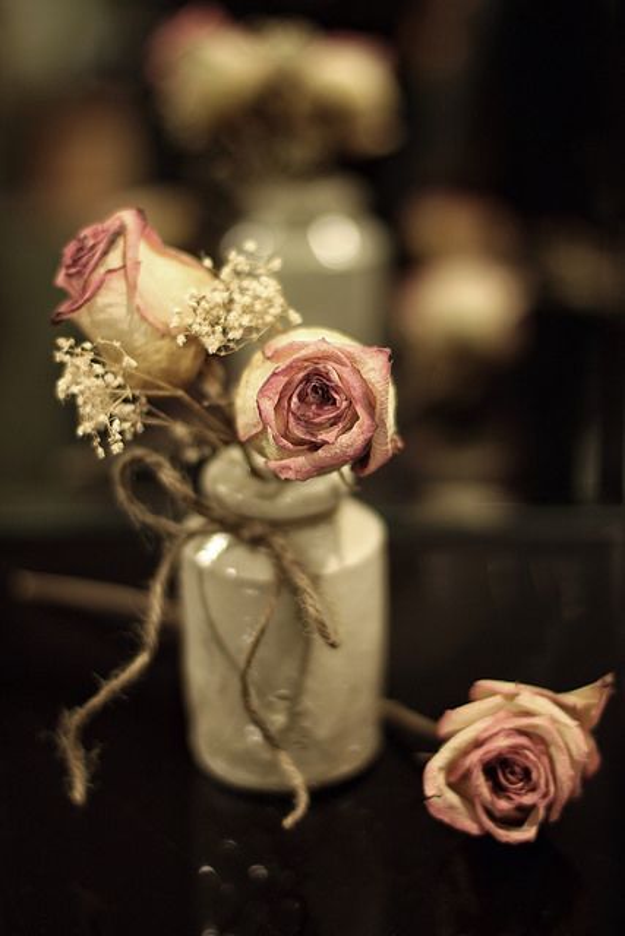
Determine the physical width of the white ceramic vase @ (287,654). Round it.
Around 6 centimeters
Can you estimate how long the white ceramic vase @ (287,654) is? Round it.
Around 9 centimeters
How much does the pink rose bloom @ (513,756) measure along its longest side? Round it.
Around 6 centimeters
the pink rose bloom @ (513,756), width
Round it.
Around 4 centimeters
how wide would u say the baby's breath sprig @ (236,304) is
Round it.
Around 3 centimeters
